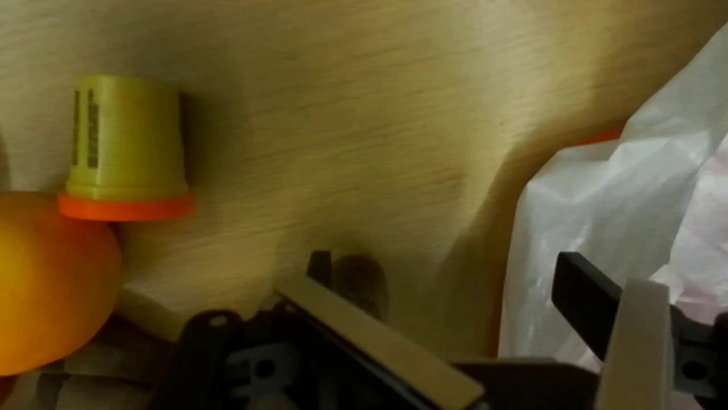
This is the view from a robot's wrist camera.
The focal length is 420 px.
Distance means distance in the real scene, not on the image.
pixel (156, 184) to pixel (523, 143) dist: 17 cm
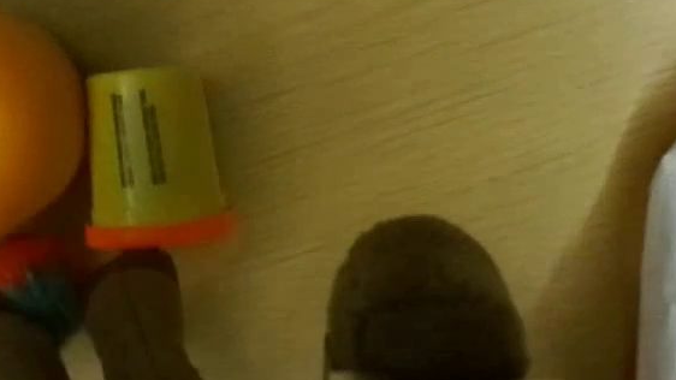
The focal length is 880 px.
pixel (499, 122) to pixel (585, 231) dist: 5 cm
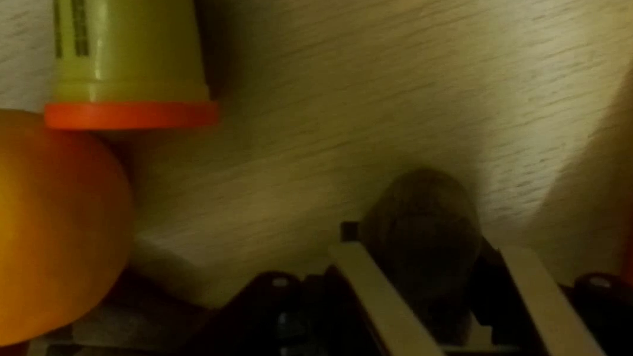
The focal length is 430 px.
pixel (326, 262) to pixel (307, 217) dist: 2 cm
